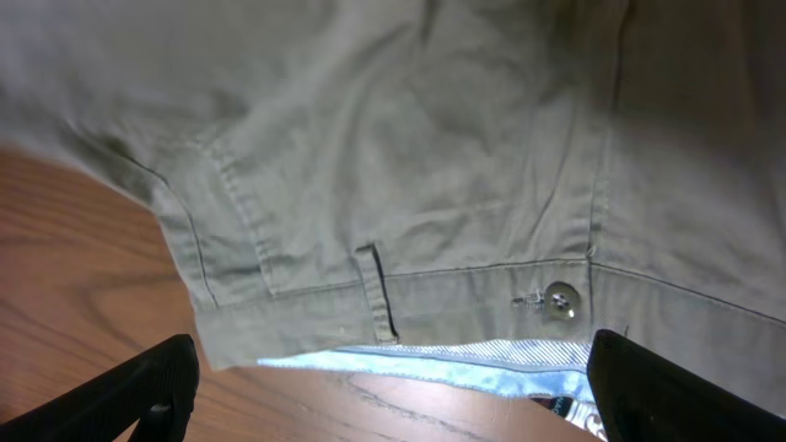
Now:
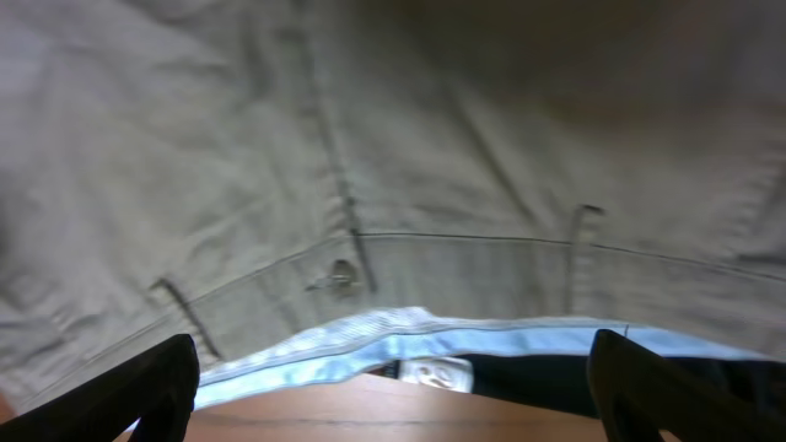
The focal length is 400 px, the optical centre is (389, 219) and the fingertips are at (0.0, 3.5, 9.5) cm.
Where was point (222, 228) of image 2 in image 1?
[453, 217]
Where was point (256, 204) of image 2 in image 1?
[496, 203]
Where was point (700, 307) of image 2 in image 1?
out of view
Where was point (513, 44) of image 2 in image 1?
out of view
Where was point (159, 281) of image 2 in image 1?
[367, 246]
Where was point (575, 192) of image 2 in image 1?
out of view
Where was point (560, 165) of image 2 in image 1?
out of view
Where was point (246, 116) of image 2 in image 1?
[521, 116]
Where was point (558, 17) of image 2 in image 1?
out of view
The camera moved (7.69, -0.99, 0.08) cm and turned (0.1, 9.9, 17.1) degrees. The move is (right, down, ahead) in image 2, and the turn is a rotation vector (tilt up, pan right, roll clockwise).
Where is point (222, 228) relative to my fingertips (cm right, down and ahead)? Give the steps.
Match in image 1: (453, 217)
Lens distortion: small
With the camera's turn undone = (453, 217) rotated by (-0.1, -9.9, -17.1) degrees = (381, 209)
Disparity in x = 381 − 222 = 159 px
Pixels from centre = 381 − 389 = -8 px
Depth = (focal length × move right − pixels from centre × move ahead) ÷ disparity = (400 × 7.69 − (-8) × 0.08) ÷ 159 = (3076 − (-0.64)) ÷ 159 = 3076.64 ÷ 159 = 19.3 cm
Right of the camera = (x − centre x) × depth ÷ focal length = (222 − 389) × 19.3 ÷ 400 = -8.1 cm
Down from the camera = (y − centre y) × depth ÷ focal length = (228 − 219) × 19.3 ÷ 400 = 0.4 cm
Offset = (right, down, depth) − fingertips = (-8.1, 0.4, 19.3) − (0.0, 3.5, 9.5) = (-8.1, -3.1, 9.8) cm
Is that point where the fingertips would close? no
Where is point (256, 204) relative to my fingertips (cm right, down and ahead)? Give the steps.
Match in image 1: (496, 203)
Lens distortion: small
With the camera's turn undone = (496, 203) rotated by (-0.1, -9.9, -17.1) degrees = (417, 184)
Disparity in x = 417 − 256 = 161 px
Pixels from centre = 417 − 389 = 28 px
Depth = (focal length × move right − pixels from centre × move ahead) ÷ disparity = (400 × 7.69 − 28 × 0.08) ÷ 161 = (3076 − 2.24) ÷ 161 = 3073.76 ÷ 161 = 19.1 cm
Right of the camera = (x − centre x) × depth ÷ focal length = (256 − 389) × 19.1 ÷ 400 = -6.4 cm
Down from the camera = (y − centre y) × depth ÷ focal length = (204 − 219) × 19.1 ÷ 400 = -0.7 cm
Offset = (right, down, depth) − fingertips = (-6.4, -0.7, 19.1) − (0.0, 3.5, 9.5) = (-6.4, -4.2, 9.6) cm
Is that point where the fingertips would close? no
